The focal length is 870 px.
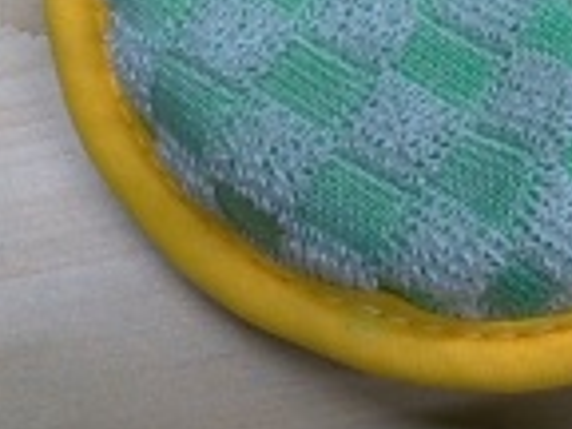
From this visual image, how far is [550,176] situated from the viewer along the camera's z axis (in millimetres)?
101

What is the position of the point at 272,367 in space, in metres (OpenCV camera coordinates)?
(-0.002, 0.022, 0.125)

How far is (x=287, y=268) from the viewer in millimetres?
112

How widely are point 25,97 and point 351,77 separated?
5.9cm

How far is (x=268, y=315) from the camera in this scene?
0.114m

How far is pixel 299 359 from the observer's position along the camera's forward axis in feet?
0.411

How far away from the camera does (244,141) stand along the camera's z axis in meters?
0.105

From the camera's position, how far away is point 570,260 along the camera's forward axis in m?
0.100

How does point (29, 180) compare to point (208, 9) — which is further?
point (29, 180)

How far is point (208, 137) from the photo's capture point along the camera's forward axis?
107 mm

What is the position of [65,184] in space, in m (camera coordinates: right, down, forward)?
(-0.034, -0.004, 0.135)

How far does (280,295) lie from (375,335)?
1.4cm

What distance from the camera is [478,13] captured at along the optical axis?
108 millimetres

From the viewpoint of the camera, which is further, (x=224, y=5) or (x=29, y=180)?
(x=29, y=180)

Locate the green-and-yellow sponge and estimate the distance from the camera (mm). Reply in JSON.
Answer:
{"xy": [494, 69], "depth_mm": 107}

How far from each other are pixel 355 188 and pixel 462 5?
0.088 ft
